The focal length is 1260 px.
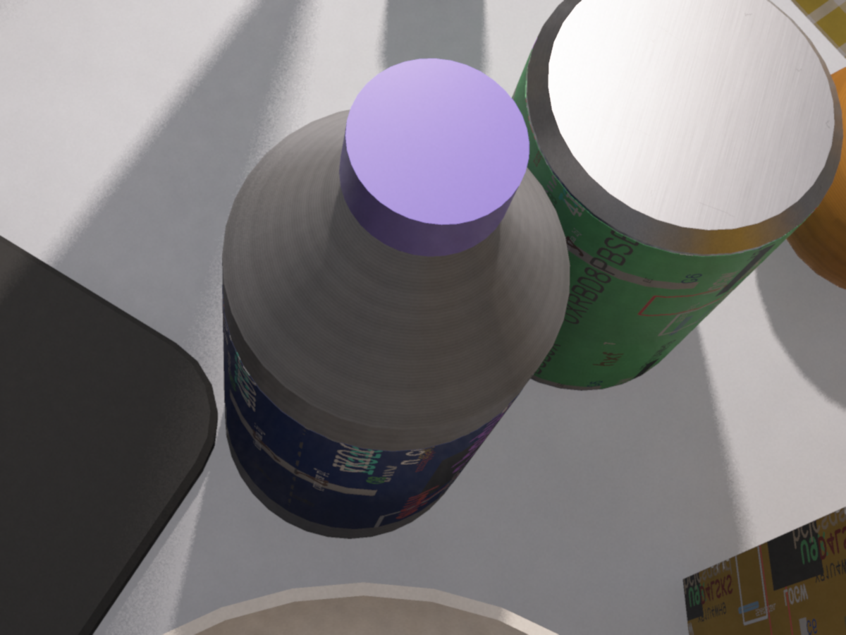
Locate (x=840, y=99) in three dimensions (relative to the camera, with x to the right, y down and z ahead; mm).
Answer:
(117, -61, 352)

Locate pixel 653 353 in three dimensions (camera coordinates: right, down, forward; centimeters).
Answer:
(6.3, 1.0, 34.2)

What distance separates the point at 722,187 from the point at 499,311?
0.072 metres

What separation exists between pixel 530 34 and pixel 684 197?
15.6 cm

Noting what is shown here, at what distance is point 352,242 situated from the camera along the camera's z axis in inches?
8.57

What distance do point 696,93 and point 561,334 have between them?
0.077 meters

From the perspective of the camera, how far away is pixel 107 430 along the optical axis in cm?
33.6

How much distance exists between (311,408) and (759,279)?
0.200 m

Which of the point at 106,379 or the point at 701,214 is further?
the point at 106,379

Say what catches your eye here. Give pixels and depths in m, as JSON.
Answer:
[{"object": "bottle", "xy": [385, 298], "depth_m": 0.220}]

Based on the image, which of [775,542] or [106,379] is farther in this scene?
[106,379]

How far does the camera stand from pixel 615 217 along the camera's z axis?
270 millimetres

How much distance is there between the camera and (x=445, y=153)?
202mm

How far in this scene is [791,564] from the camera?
28.5cm

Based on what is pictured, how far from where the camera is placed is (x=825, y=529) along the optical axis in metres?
0.269

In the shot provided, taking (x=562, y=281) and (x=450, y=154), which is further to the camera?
(x=562, y=281)

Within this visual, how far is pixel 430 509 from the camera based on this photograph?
0.352 metres

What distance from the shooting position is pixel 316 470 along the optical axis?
279 mm
